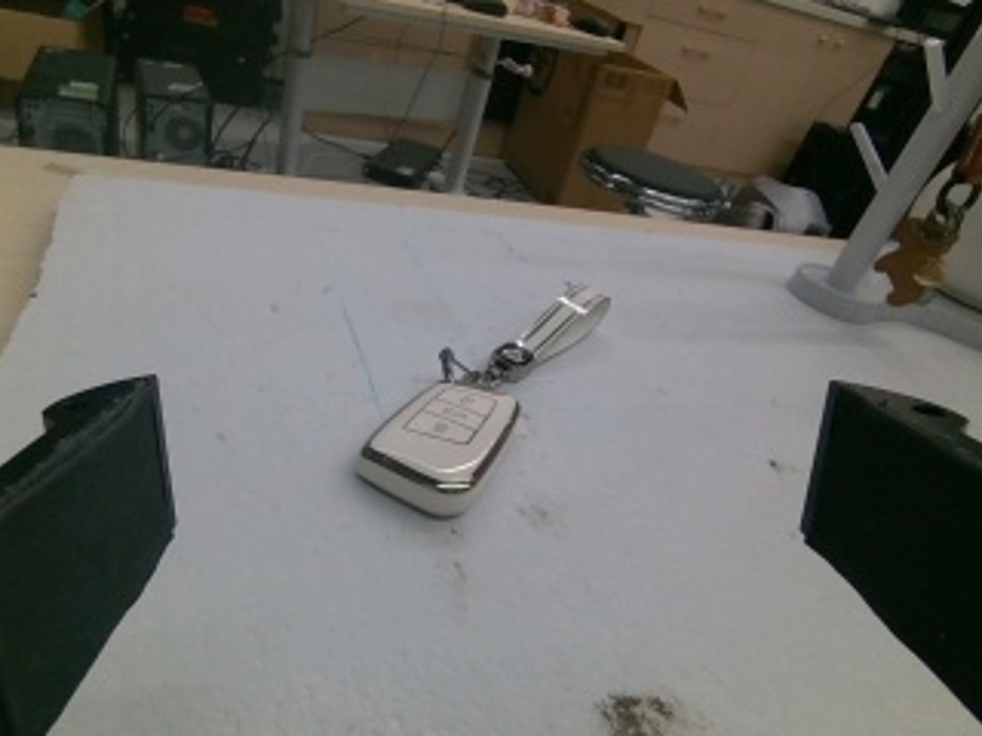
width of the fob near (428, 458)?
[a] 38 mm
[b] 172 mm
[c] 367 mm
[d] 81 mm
a
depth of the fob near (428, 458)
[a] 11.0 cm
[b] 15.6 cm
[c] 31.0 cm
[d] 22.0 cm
d
